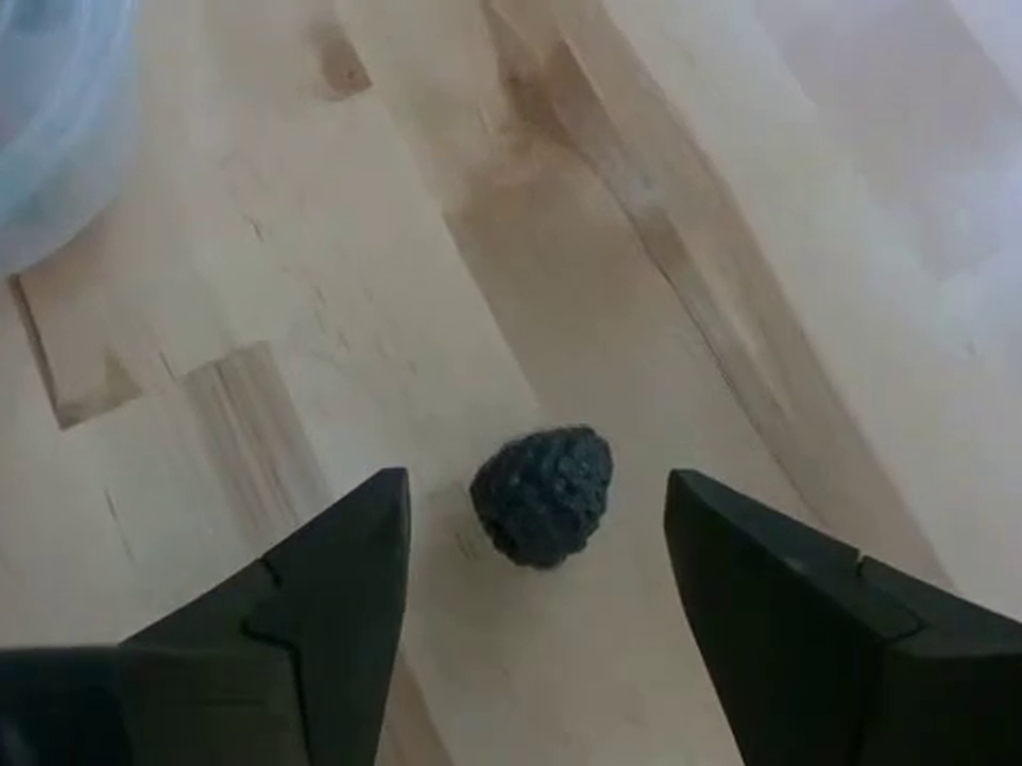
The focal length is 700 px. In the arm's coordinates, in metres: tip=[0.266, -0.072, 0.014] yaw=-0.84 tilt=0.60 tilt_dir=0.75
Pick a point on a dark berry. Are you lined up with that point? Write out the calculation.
Dark berry: at (541, 496)
Spot straight below the gripper: (550, 505)
Error right in the image ≈ -0.001 m
Error up in the image ≈ 0.001 m
Image right, in the arm's axes = (cos(yaw), sin(yaw)) = (cos(-0.84), sin(-0.84)) = (0.667, -0.745)
Image up, in the arm's axes = (-sin(yaw), cos(yaw)) = (0.745, 0.667)
Move = error right · image right + error up · image up = -0.001 · (0.667, -0.745) + 0.001 · (0.745, 0.667) = (0.000, 0.001) m
Goal = tip + move = (0.266, -0.072) + (0.000, 0.001) = (0.266, -0.071) m
Distance to move = √(0.000² + 0.001²) = 0.001 m
Lined up (within 0.02 m)? 0.001 < 0.02, so yes
